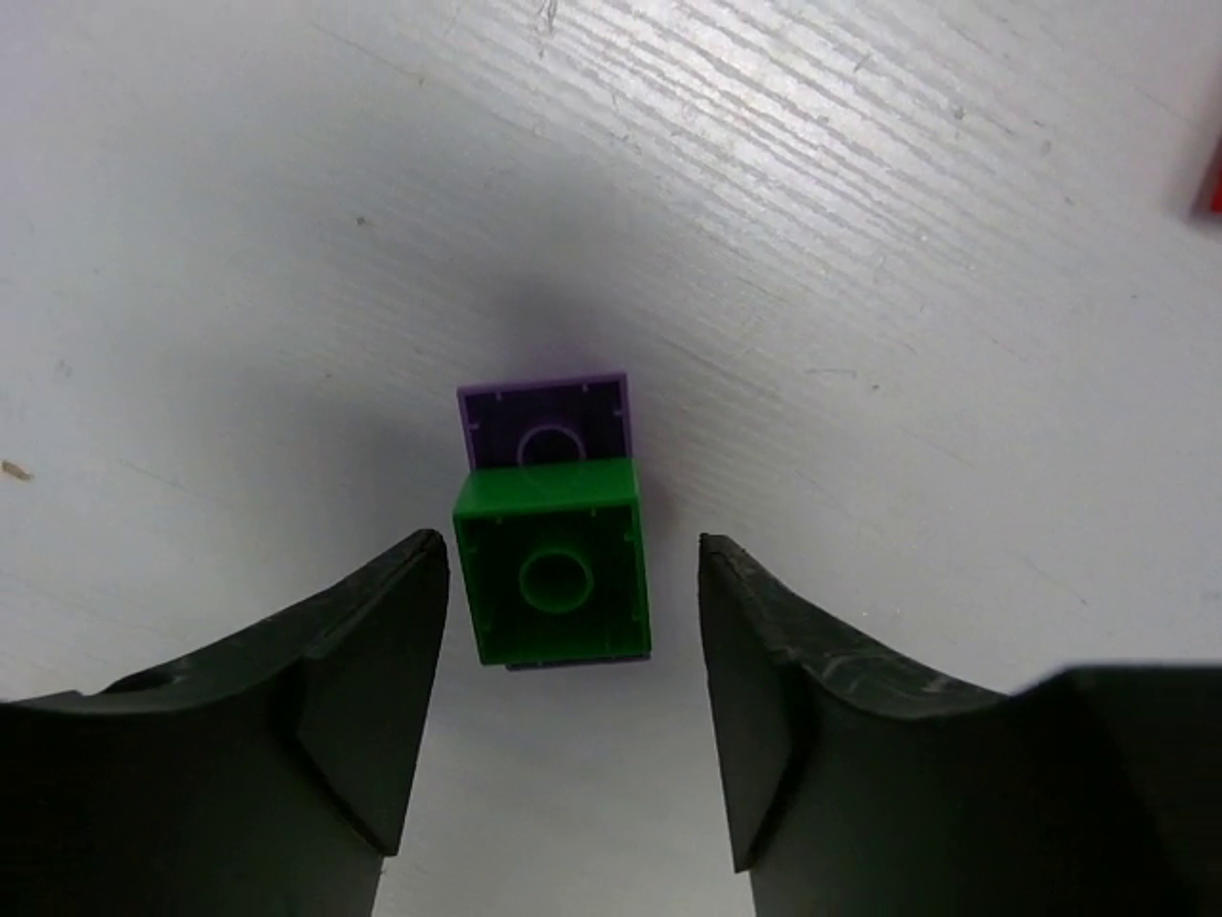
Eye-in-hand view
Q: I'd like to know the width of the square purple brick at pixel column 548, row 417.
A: 15 millimeters
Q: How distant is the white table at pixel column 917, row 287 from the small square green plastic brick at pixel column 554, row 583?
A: 95 millimeters
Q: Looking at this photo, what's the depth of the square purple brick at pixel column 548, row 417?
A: 140 millimeters
